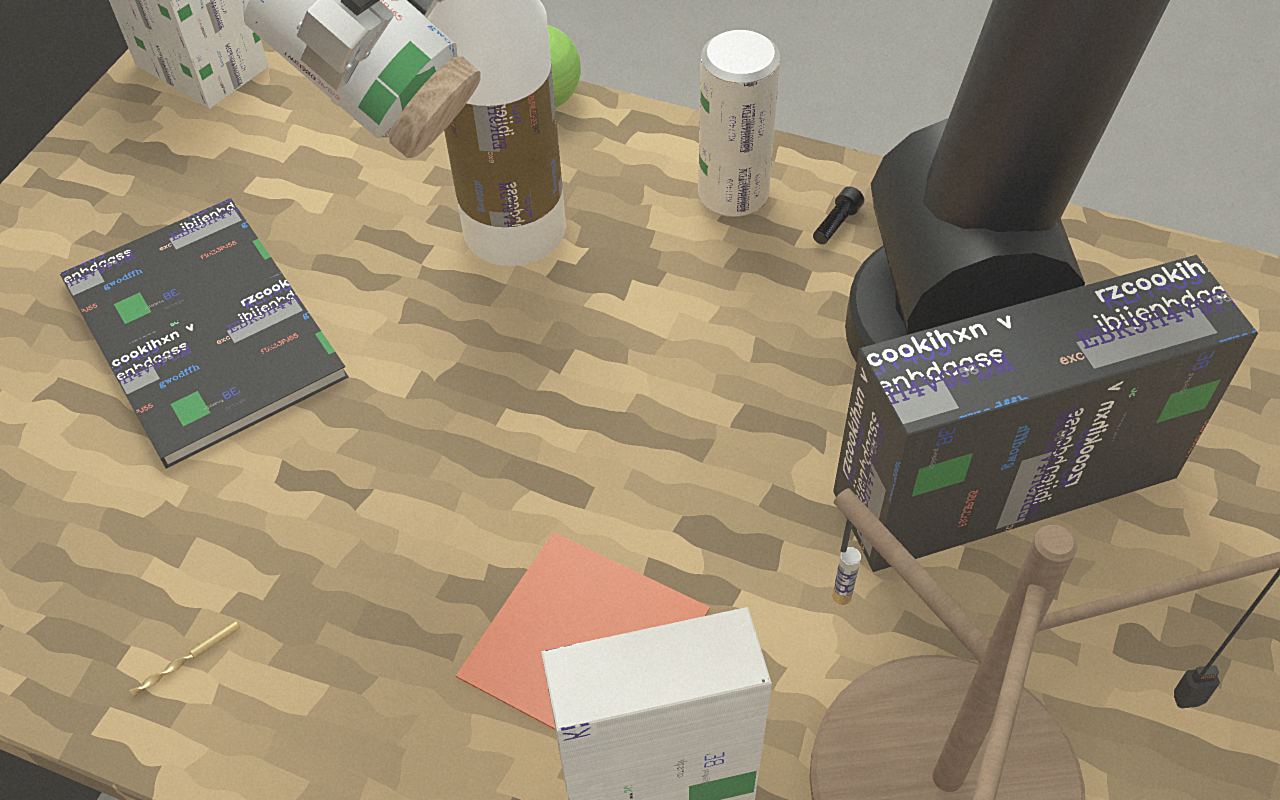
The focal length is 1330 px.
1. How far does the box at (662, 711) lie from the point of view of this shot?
56.9 cm.
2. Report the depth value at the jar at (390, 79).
64.8 cm.
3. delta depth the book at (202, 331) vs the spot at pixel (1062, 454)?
15.0 cm.
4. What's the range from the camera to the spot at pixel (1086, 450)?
76.8 cm.
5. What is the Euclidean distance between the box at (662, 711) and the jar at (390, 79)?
32.7 cm.
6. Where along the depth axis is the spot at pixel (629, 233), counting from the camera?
97.5 cm.
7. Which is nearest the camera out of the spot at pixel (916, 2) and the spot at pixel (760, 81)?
The spot at pixel (760, 81).
